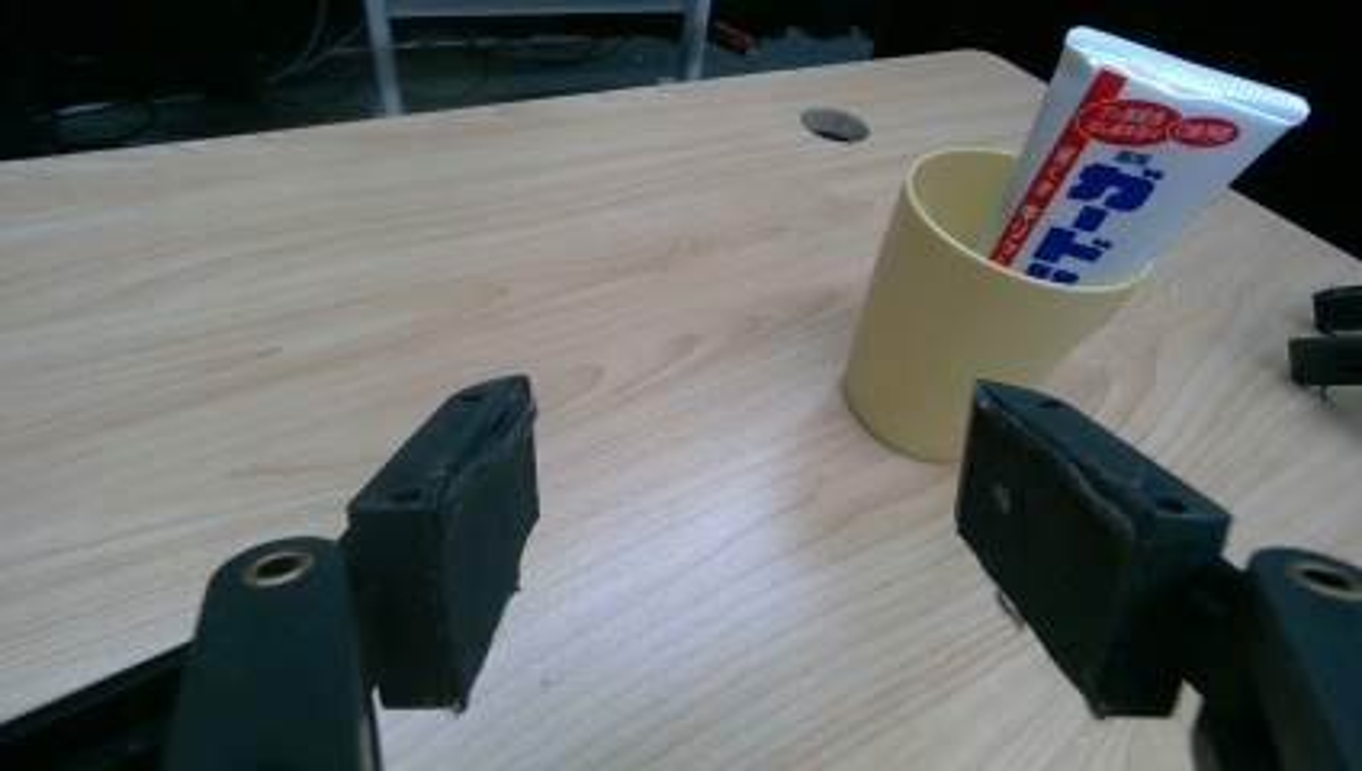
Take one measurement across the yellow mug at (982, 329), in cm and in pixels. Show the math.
Physical size ≈ 7.5 cm
Endpoints: (881, 242), (1041, 380)
Apparent size = √((1041 − 881)² + (380 − 242)²) = 211 px
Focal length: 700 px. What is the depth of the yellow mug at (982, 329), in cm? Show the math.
Depth = focal length × physical size ÷ apparent size = 700 × 7.5 ÷ 211 = 24.9 cm
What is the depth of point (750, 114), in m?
0.482
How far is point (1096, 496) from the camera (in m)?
0.073
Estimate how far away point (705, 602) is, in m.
0.236
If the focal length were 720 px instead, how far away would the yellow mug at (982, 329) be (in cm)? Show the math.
Depth = focal length × physical size ÷ apparent size = 720 × 7.5 ÷ 211 = 25.6 cm
